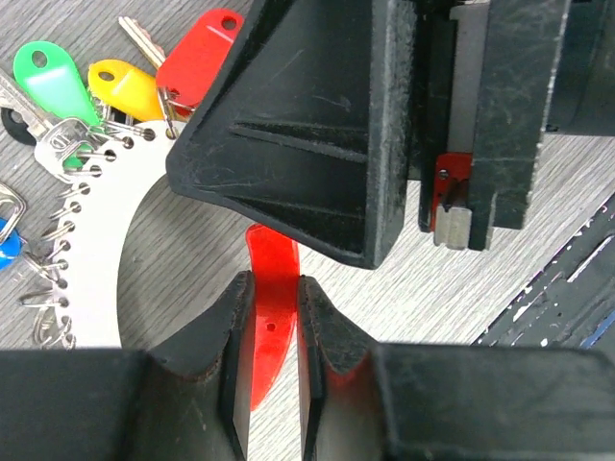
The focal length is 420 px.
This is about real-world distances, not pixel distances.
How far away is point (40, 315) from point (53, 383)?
165mm

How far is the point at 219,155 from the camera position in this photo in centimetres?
11.3

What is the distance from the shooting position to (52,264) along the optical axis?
147mm

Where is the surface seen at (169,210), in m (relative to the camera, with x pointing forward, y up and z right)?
(0.179, 0.009, -0.061)

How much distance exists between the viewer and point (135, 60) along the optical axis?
16.5 cm

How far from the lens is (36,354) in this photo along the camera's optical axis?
3.3cm

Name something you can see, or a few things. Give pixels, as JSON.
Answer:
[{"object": "keyring", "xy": [100, 206]}]

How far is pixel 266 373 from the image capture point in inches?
5.98

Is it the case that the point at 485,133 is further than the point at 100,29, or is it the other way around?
the point at 100,29

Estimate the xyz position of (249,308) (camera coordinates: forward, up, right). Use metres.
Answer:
(0.109, -0.021, -0.015)

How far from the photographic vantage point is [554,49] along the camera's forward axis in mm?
62

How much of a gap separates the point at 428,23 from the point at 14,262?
175 mm

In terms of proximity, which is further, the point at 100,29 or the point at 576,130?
the point at 100,29

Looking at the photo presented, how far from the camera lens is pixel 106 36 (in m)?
0.160

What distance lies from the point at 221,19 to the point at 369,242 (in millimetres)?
121

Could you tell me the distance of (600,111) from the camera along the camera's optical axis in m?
0.080

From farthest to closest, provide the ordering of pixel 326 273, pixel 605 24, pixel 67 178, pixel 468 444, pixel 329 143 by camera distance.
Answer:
pixel 326 273 > pixel 67 178 > pixel 329 143 > pixel 605 24 > pixel 468 444

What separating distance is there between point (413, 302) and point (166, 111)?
6.07 inches
